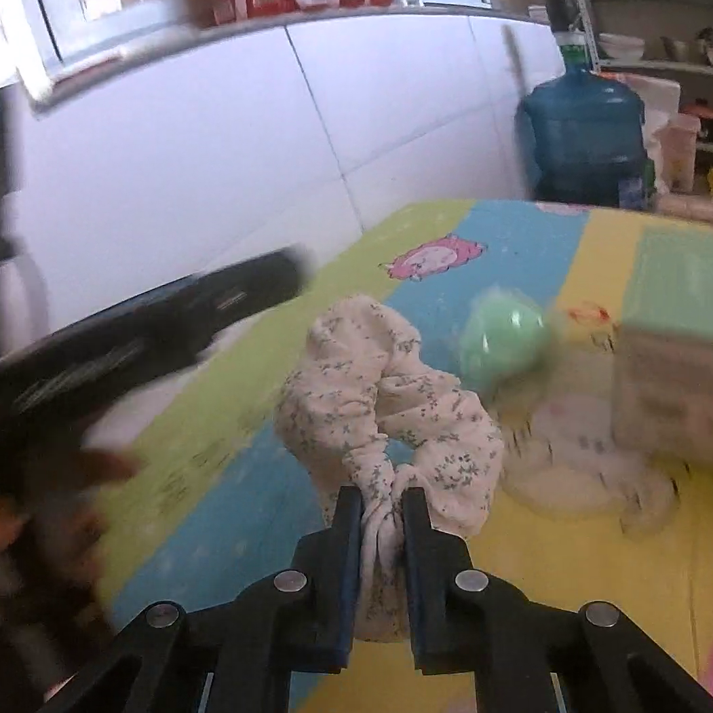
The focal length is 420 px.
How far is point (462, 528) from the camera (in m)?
0.111
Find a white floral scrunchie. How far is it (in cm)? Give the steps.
Pixel: (386, 394)
Endpoints: (316, 491), (495, 422)
Size in pixels = √((495 − 316)² + (491 − 422)²) = 192 px
Actual size ≈ 6.0 cm
Depth = focal length × actual size / size in pixels = 420 × 6.0 / 192 = 13.1 cm
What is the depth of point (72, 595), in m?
0.111
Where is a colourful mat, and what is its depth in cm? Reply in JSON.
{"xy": [574, 560], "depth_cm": 13.5}
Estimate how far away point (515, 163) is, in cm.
73.4
